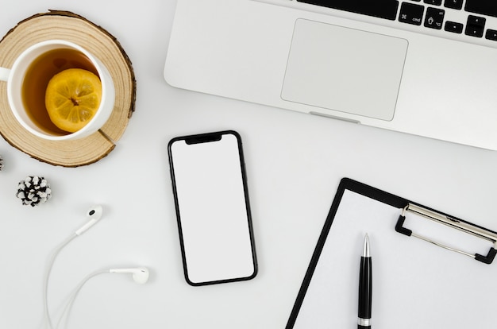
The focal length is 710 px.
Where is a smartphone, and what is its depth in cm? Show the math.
Location: (212, 208)
Opposite edges: (202, 133), (221, 281)
Apparent span = sqrt((221 - 202)^2 + (281 - 133)^2) = 149 px
True span ≈ 14.4 cm
Depth = focal length * true span / apparent span = 710 * 14.4 / 149 = 68.6 cm
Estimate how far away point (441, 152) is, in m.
0.685
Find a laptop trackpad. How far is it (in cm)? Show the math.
Location: (344, 70)
Opposite edges: (289, 59), (398, 79)
Apparent span = sqrt((398 - 289)^2 + (79 - 59)^2) = 111 px
True span ≈ 10.4 cm
Depth = focal length * true span / apparent span = 710 * 10.4 / 111 = 66.5 cm
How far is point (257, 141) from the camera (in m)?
0.689
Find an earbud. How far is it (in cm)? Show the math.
Location: (136, 273)
Opposite edges: (109, 269), (148, 276)
Apparent span = sqrt((148 - 109)^2 + (276 - 269)^2) = 40 px
True span ≈ 3.8 cm
Depth = focal length * true span / apparent span = 710 * 3.8 / 40 = 67.5 cm
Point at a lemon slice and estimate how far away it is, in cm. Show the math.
Location: (73, 98)
Opposite edges: (61, 129), (84, 70)
Apparent span = sqrt((84 - 61)^2 + (129 - 70)^2) = 63 px
True span ≈ 5.6 cm
Depth = focal length * true span / apparent span = 710 * 5.6 / 63 = 63.1 cm
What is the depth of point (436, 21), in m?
0.658
